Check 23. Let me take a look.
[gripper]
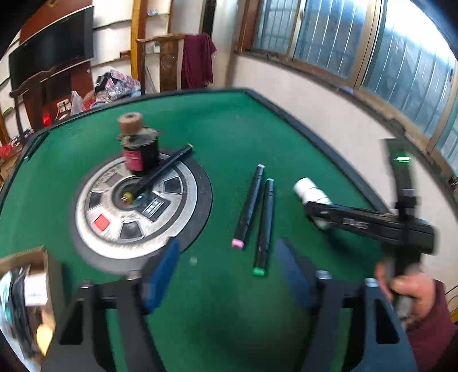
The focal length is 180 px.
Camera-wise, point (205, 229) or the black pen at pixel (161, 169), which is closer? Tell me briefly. Point (205, 229) is nearer the lens.
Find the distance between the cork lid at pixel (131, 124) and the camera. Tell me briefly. Looks like 0.194 m.
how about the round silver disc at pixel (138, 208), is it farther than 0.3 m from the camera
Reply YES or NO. NO
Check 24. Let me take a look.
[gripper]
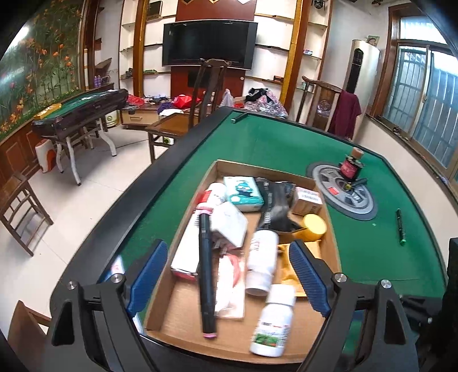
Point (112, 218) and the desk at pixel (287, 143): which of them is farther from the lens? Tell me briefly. The desk at pixel (287, 143).
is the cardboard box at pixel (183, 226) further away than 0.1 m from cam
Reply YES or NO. YES
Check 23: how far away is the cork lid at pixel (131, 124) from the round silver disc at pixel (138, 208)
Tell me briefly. It's about 0.109 m.
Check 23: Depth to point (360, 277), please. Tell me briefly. Close to 0.172 m.
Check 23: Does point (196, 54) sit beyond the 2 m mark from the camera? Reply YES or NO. NO
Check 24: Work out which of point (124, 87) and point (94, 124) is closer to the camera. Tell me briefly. Point (94, 124) is closer to the camera.
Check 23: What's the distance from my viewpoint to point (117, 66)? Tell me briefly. 1.340 m from the camera.
